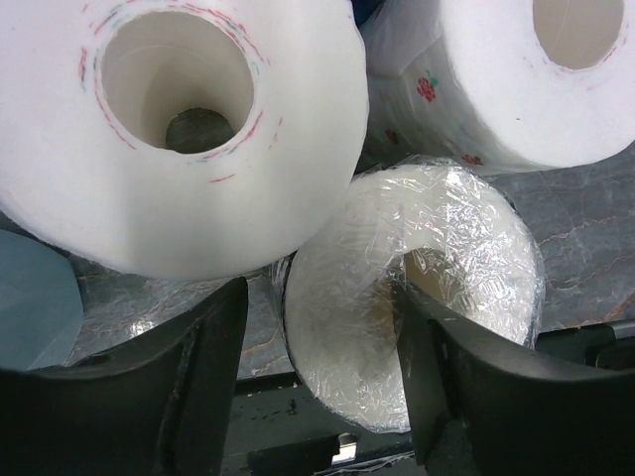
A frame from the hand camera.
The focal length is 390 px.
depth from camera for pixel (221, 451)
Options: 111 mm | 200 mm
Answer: 111 mm
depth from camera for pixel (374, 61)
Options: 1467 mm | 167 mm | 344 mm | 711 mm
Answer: 167 mm
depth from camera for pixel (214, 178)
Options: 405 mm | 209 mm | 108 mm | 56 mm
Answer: 108 mm
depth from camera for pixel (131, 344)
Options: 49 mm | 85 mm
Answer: 85 mm
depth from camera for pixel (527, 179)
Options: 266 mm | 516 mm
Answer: 266 mm
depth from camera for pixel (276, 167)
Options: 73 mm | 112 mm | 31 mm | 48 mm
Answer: 112 mm
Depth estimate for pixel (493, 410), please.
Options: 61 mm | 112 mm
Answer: 61 mm
